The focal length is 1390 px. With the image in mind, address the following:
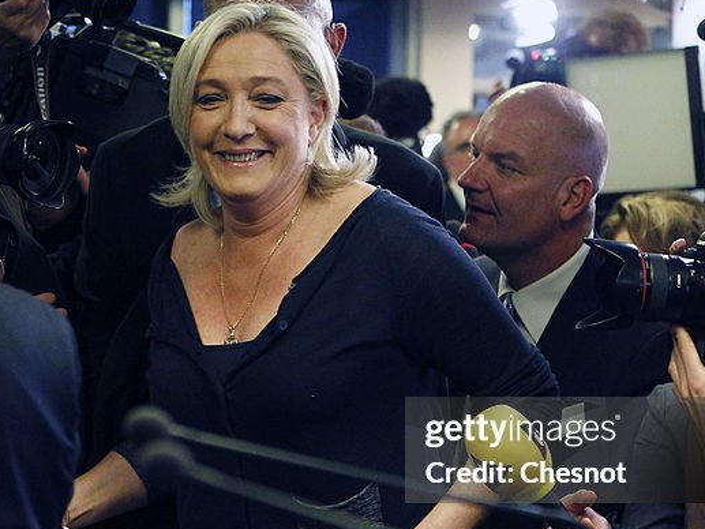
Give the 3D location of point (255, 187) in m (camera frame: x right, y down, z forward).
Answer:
(-0.12, -0.09, 1.70)

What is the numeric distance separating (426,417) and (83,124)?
923mm

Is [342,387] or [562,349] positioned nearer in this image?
[342,387]

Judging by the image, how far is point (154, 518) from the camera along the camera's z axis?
1818mm

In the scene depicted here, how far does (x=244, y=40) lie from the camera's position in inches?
68.8

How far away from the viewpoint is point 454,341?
1608 millimetres

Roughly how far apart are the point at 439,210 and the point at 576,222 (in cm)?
61

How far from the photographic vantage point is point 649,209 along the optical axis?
2.75 metres

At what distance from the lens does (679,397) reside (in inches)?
75.5

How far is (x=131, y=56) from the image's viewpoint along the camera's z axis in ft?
7.38

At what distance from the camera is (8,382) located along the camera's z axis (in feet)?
3.40

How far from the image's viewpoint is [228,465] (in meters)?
1.60

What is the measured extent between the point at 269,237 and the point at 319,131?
0.51 feet

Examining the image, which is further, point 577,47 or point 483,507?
point 577,47

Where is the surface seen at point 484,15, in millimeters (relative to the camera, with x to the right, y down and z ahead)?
(970, -1833, 10332)

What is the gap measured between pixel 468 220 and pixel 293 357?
107 centimetres

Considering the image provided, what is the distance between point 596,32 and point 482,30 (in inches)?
285

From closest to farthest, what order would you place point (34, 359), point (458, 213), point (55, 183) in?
point (34, 359)
point (55, 183)
point (458, 213)

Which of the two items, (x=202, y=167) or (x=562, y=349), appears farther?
(x=562, y=349)

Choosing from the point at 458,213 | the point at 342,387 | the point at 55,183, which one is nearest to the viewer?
the point at 342,387

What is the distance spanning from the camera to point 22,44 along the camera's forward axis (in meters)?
2.36

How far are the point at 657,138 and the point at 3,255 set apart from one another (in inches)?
90.4

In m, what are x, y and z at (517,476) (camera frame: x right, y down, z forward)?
(0.19, 0.25, 1.63)
